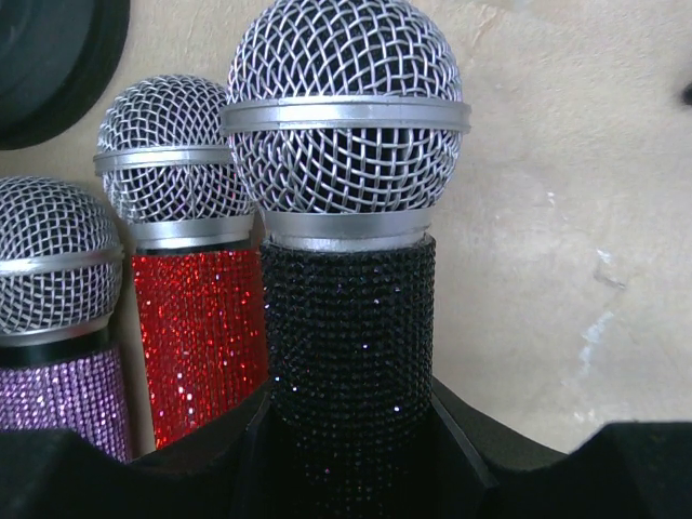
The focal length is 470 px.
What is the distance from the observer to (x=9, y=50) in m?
0.166

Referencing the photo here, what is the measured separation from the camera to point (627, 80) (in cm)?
15.3

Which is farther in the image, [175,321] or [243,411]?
[175,321]

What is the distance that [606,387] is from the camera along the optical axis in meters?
0.162

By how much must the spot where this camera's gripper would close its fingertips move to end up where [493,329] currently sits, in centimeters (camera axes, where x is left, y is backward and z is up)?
(-5.1, -2.1, 1.3)

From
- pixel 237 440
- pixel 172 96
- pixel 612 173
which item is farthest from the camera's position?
pixel 612 173

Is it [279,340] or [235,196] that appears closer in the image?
[279,340]

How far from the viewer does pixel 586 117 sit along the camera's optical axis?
0.512ft

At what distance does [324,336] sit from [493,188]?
0.099 meters

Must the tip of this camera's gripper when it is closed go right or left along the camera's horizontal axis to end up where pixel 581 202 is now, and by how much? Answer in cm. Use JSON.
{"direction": "right", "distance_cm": 7.9}

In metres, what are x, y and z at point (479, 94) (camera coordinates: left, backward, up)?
(-0.046, -0.160, 0.057)

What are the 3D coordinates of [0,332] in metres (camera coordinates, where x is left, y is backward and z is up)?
(0.106, -0.145, -0.022)

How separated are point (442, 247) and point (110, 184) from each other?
0.354ft

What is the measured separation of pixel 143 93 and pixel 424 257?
9.7 centimetres

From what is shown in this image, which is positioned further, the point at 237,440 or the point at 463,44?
the point at 463,44

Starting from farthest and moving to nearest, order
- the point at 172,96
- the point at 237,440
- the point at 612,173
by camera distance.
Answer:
the point at 612,173 → the point at 172,96 → the point at 237,440

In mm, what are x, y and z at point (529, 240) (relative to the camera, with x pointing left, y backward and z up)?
(-64, -162, 7)

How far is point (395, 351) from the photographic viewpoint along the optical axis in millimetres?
93

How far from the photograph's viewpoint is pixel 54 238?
143mm

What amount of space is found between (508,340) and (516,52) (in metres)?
0.100

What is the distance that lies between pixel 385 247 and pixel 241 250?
6.8cm

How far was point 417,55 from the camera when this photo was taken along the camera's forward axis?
8.5 centimetres

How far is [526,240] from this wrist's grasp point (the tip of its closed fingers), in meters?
0.077

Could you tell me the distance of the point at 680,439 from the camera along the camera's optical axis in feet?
0.106

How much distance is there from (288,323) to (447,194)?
0.092 metres

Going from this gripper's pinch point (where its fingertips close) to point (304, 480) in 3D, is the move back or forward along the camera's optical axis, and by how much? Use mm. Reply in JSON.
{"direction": "back", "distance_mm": 48}

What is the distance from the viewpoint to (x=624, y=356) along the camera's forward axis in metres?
0.161
